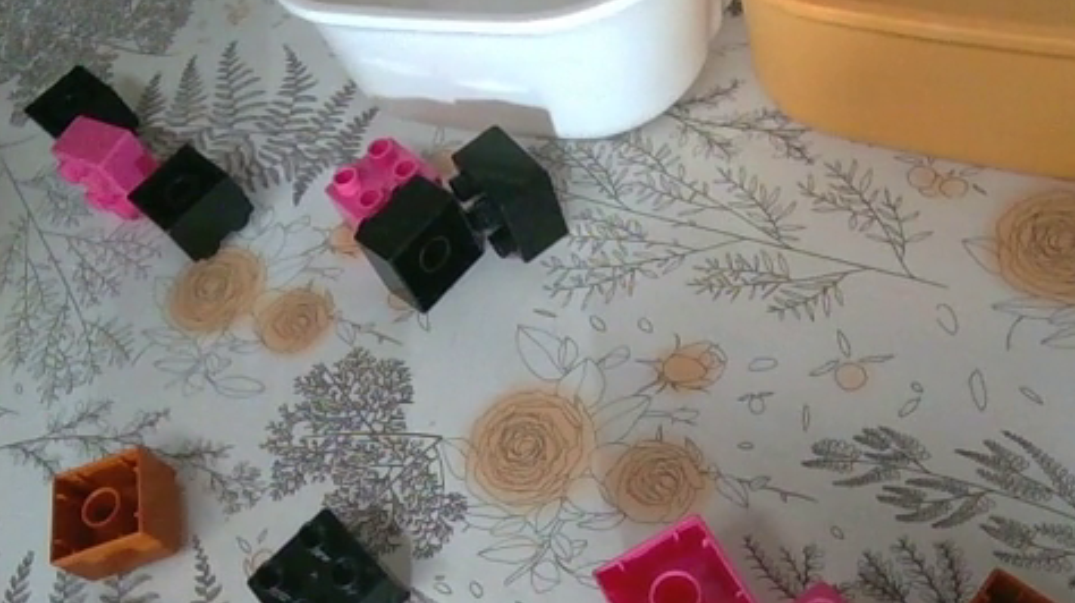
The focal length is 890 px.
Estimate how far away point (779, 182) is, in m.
0.297
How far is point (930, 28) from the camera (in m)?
0.228
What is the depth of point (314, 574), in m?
0.249
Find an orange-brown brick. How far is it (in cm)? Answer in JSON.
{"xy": [114, 508], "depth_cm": 28.1}
